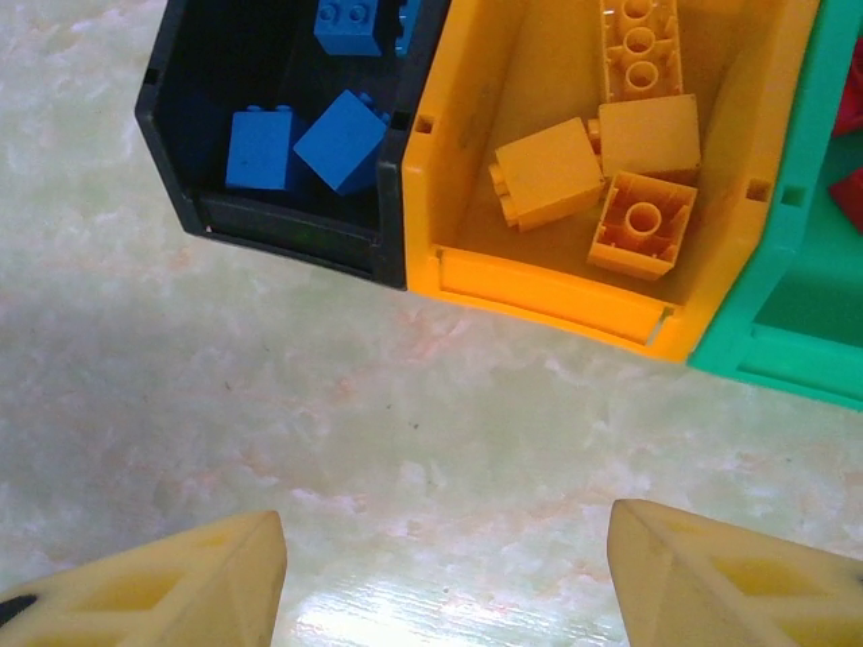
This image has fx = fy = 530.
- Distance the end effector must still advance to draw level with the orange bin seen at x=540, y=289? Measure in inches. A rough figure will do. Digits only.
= 5
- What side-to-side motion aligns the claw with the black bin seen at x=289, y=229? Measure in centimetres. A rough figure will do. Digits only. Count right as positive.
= -7
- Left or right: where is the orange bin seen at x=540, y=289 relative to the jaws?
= right
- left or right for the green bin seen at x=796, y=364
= right
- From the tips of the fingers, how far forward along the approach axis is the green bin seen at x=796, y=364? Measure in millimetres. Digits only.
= 100
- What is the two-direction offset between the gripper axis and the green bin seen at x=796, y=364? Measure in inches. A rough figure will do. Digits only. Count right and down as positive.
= [5, 1]
